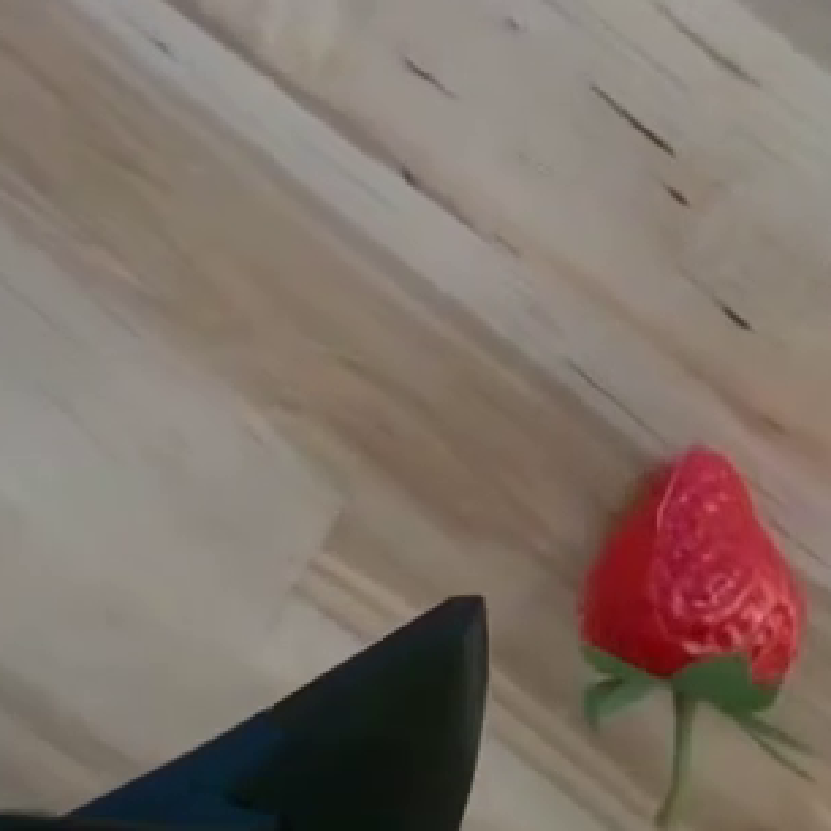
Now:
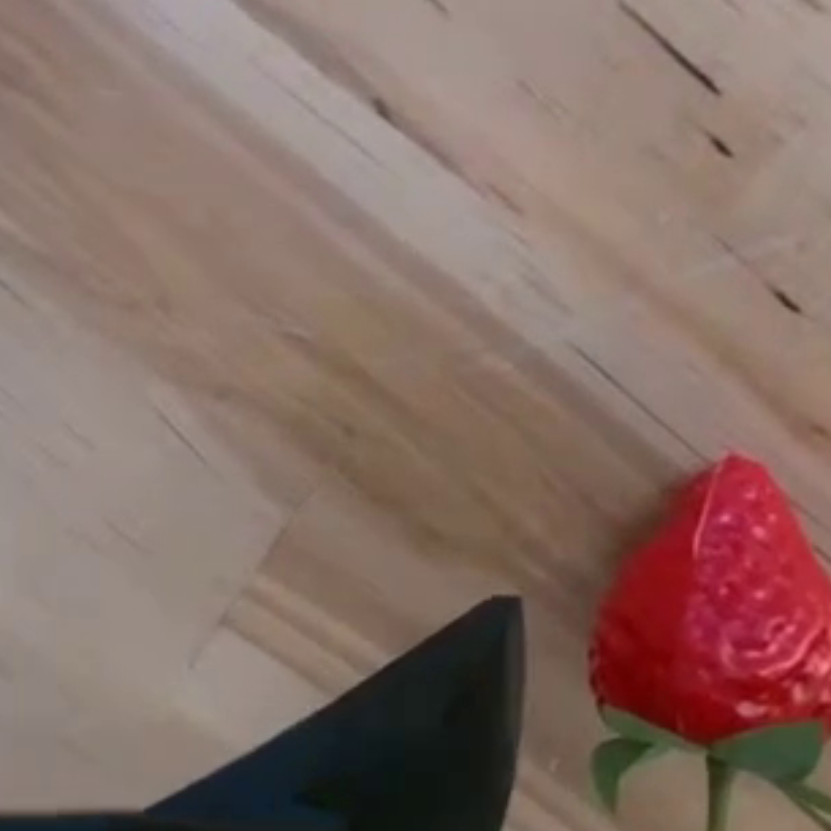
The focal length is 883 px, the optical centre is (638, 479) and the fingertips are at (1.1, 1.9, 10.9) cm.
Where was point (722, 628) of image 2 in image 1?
[675, 584]
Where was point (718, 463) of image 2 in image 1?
[683, 452]
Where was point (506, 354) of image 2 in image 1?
[513, 369]
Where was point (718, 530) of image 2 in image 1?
[677, 507]
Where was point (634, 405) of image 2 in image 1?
[617, 407]
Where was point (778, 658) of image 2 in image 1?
[719, 607]
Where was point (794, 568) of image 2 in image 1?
[739, 537]
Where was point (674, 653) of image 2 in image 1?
[640, 605]
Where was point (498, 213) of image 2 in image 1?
[502, 256]
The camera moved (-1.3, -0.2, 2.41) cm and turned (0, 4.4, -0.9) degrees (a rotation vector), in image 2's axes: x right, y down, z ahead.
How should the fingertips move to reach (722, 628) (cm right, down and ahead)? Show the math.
In image 1: (675, 584)
Lens distortion: small
Corrected for the turn = (675, 584) rotated by (0, -4.4, 0.9) degrees = (606, 584)
Shift in x = 606 - 722 = -116 px
Pixels from centre = 606 - 638 = -32 px
Depth = (focal length * move right - pixels from centre * move ahead) / shift = (883 * (-1.3) - (-32) * 2.41) / (-116) = (-1147.9 - (-77.12)) / (-116) = -1070.78 / (-116) = 9.2 cm
Right of the camera = (x - centre x) * depth / focal length = (722 - 638) * 9.2 / 883 = 0.9 cm
Down from the camera = (y - centre y) * depth / focal length = (628 - 479) * 9.2 / 883 = 1.6 cm
From the fingertips = (right, down, depth) - fingertips = (0.9, 1.6, 9.2) - (1.1, 1.9, 10.9) = (-0.2, -0.3, -1.7) cm
Between the fingers? yes
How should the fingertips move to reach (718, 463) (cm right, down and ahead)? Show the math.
In image 1: (683, 452)
Lens distortion: small
Corrected for the turn = (683, 452) rotated by (0, -4.4, 0.9) degrees = (616, 452)
Shift in x = 616 - 718 = -102 px
Pixels from centre = 616 - 638 = -22 px
Depth = (focal length * move right - pixels from centre * move ahead) / shift = (883 * (-1.3) - (-22) * 2.41) / (-102) = (-1147.9 - (-53.02)) / (-102) = -1094.88 / (-102) = 10.7 cm
Right of the camera = (x - centre x) * depth / focal length = (718 - 638) * 10.7 / 883 = 1.0 cm
Down from the camera = (y - centre y) * depth / focal length = (463 - 479) * 10.7 / 883 = -0.2 cm
From the fingertips = (right, down, depth) - fingertips = (1.0, -0.2, 10.7) - (1.1, 1.9, 10.9) = (-0.1, -2.1, -0.2) cm
Between the fingers? no
